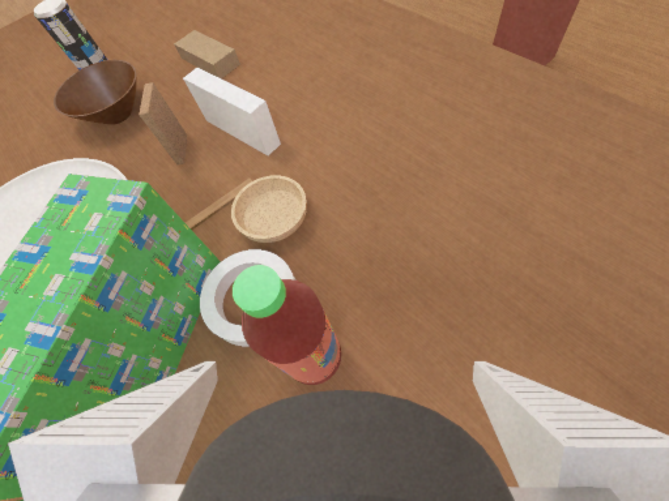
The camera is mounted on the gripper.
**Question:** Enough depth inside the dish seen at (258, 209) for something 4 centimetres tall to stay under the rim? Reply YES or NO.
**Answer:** NO

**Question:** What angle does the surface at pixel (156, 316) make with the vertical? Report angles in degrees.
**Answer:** 0°

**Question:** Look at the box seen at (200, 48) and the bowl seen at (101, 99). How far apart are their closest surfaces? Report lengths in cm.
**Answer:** 10 centimetres

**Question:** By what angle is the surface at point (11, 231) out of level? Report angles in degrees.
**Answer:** 0°

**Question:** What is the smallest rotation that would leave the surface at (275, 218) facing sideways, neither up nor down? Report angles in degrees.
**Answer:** 90°

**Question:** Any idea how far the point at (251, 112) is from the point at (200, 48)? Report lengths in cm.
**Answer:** 29 centimetres

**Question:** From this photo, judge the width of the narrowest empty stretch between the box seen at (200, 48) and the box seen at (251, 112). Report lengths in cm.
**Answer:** 8 centimetres

